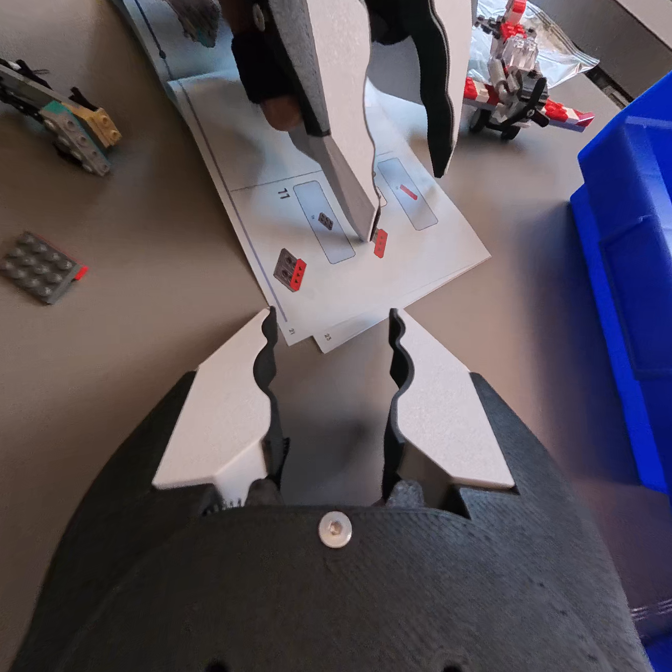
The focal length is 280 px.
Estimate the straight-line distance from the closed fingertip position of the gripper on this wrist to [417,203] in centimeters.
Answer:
9.6

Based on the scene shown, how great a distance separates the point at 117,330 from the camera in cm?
14.3

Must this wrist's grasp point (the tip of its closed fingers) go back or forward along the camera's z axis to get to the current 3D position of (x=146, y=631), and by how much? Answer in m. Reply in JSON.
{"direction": "back", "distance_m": 0.114}

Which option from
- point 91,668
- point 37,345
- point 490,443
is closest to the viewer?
point 91,668

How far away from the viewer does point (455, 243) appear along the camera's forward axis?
18.1 cm

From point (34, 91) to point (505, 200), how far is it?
27.9 cm

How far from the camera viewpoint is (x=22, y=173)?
158 mm

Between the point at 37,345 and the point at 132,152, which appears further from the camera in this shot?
the point at 132,152

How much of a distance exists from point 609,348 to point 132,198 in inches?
11.61

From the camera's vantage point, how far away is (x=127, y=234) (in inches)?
6.16

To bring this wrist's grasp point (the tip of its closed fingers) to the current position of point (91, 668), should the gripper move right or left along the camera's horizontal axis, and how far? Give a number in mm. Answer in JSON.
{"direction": "left", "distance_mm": 30}

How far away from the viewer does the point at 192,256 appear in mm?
158

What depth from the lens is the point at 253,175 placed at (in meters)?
0.17

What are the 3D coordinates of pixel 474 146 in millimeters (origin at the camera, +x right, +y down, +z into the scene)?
(100, -138, 205)

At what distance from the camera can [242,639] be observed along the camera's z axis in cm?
3.9

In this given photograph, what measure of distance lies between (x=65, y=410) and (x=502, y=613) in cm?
17.5

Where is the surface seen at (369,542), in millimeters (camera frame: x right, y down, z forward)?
(6, 36, 49)

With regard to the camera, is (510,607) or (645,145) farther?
(645,145)

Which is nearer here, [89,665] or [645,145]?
[89,665]

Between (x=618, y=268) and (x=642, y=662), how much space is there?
0.573 ft

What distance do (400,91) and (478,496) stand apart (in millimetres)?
204

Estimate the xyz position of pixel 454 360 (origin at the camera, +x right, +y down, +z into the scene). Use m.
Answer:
(0.042, 0.009, 0.099)

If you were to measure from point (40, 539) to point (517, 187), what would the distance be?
32.6 centimetres

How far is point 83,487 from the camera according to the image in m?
0.12

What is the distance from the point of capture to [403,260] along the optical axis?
173mm

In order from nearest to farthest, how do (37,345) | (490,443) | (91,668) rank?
(91,668)
(490,443)
(37,345)

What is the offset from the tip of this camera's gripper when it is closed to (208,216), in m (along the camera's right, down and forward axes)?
(-0.074, -0.055, 0.012)
